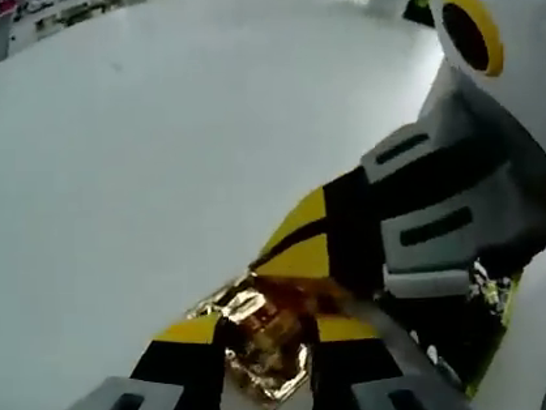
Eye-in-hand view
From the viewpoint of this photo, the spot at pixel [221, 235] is 15.6 centimeters away.
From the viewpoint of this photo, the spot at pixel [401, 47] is 45.9 centimeters away.
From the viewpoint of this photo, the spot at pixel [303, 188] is 18.4 centimeters away.
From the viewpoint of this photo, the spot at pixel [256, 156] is 20.1 centimeters away.
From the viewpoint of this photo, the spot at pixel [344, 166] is 20.1 centimeters away.
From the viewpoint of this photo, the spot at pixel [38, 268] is 12.5 centimeters away.
